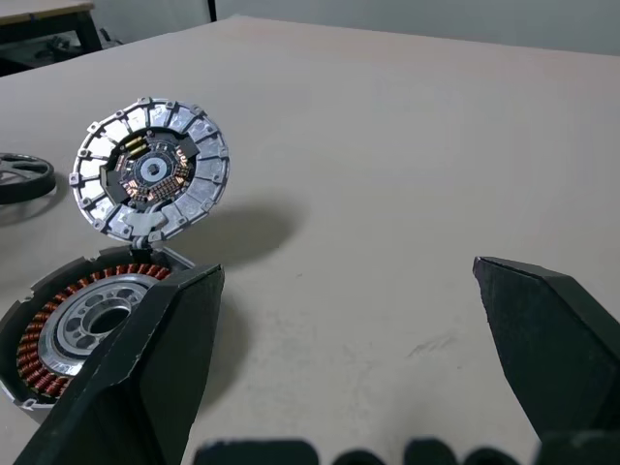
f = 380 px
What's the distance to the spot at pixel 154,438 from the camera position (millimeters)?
Roughly 64 mm.
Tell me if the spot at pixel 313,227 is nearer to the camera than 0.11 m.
no
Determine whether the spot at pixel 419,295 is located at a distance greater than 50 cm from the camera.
no
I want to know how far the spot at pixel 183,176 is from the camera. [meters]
The camera is 0.214 m from the spot at pixel 183,176.
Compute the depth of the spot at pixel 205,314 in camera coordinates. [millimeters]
The spot at pixel 205,314 sits about 88 mm away.
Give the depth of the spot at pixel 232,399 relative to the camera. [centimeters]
About 16.2 cm.
